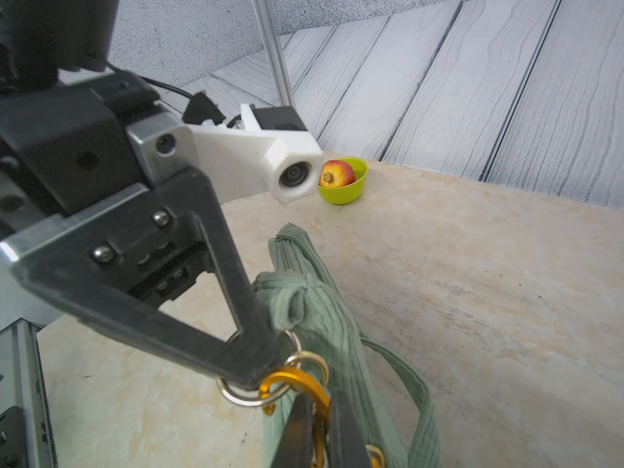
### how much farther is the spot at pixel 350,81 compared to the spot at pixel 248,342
~18.4 in.

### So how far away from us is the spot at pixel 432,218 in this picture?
~16.8 in.

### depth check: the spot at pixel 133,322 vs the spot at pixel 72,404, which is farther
The spot at pixel 72,404.

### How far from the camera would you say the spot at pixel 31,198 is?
~3.4 in.

